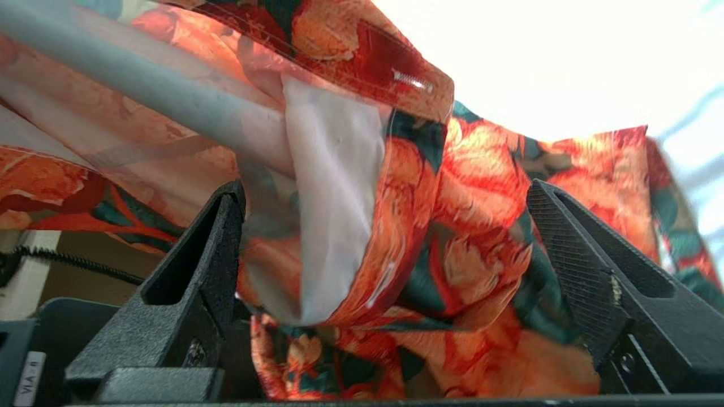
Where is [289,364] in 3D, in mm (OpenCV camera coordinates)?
(-82, 177, 406)

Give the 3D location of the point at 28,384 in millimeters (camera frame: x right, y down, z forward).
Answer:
(-254, 135, 275)

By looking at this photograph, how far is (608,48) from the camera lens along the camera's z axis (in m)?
0.297

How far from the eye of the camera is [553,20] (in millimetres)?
344

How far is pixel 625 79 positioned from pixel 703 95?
0.051 metres

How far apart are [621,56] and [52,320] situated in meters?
0.515

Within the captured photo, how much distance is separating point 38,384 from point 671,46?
539mm

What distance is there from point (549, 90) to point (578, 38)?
0.054 m

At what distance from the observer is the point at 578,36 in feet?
1.048

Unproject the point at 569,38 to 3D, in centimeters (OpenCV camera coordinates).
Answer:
(18.6, -15.1, 32.5)

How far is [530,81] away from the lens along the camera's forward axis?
33.4 cm

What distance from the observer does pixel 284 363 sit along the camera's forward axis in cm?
41.8

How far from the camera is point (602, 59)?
297 mm

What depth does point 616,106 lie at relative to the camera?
0.274 metres

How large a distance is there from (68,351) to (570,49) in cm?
50.4

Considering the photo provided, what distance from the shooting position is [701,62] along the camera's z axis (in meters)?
0.248

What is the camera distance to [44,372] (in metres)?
0.285
